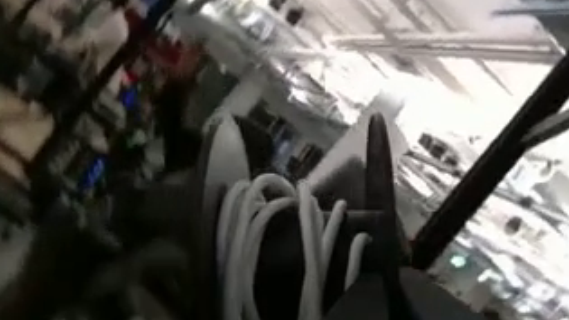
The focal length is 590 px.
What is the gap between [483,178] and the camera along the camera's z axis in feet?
2.485

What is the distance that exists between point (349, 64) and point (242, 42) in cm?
107.7

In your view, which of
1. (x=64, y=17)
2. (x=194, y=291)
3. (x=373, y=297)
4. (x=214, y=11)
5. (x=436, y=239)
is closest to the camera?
(x=373, y=297)

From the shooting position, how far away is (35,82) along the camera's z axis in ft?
10.314

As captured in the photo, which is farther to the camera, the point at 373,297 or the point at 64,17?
the point at 64,17

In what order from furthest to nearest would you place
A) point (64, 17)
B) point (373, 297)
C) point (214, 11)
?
point (214, 11), point (64, 17), point (373, 297)

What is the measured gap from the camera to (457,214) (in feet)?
2.479

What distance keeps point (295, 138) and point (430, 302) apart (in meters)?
5.746

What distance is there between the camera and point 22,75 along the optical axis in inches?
121.75

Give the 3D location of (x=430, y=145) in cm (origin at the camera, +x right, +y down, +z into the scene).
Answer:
(134.1, -12.9, 527.8)

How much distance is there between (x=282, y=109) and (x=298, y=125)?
0.759 ft

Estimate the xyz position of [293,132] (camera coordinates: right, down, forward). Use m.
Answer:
(0.102, -0.261, 5.841)

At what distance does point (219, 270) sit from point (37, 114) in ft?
9.288

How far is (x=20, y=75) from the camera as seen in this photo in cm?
308.8

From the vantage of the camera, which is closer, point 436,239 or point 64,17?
point 436,239

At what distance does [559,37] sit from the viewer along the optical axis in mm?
2992

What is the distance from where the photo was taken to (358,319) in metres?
0.079

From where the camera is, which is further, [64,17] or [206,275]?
[64,17]

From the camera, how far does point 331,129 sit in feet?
19.037

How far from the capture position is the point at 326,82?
5807 millimetres

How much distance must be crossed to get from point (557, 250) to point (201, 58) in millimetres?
3749

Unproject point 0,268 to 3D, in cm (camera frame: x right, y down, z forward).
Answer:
(-145.1, 56.2, 308.5)

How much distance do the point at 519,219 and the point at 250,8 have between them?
3239 millimetres
